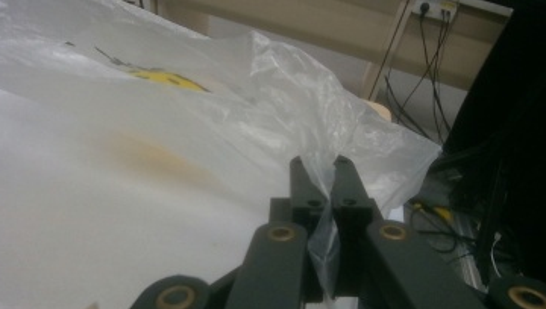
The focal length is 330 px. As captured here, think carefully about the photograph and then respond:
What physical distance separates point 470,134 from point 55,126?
1.377 meters

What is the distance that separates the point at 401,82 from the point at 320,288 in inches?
69.66

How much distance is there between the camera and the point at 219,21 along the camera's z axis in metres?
2.268

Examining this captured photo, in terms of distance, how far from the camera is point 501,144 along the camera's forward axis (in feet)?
3.725

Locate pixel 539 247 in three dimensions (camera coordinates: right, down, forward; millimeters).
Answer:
(904, 317, 1062)

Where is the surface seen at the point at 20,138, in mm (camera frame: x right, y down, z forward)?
(-241, -15, 324)

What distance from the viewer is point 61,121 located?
35.1 centimetres

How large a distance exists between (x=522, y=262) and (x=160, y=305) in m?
1.444

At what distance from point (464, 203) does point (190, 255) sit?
138.3cm

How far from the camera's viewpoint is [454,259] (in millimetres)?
1136

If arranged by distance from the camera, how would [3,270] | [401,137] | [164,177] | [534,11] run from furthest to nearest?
[534,11], [164,177], [3,270], [401,137]

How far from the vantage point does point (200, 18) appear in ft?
7.209

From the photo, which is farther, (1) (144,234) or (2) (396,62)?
(2) (396,62)

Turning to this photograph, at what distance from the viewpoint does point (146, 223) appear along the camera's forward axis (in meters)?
0.275

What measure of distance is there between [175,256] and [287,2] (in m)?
1.564

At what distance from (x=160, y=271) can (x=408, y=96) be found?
5.616 feet

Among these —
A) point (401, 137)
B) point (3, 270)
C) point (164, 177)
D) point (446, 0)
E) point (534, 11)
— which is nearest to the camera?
point (401, 137)

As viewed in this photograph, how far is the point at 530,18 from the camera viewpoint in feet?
3.253

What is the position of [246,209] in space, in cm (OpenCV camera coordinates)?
(-2.4, 5.1, 30.5)

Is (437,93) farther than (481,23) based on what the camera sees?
Yes

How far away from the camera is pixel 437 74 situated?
1.549m

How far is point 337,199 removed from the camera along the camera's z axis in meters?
0.085

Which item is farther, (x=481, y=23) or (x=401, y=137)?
(x=481, y=23)
